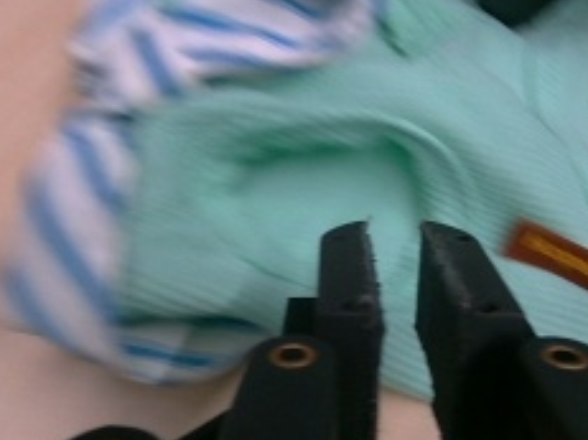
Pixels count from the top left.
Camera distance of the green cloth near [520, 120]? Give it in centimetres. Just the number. 13.8
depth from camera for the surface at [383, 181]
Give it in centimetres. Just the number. 13.6
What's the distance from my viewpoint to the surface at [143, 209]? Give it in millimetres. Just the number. 112
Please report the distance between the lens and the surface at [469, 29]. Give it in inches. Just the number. 7.1
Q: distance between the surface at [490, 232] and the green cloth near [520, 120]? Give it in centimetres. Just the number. 3.1
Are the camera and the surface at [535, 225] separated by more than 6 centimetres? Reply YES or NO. YES
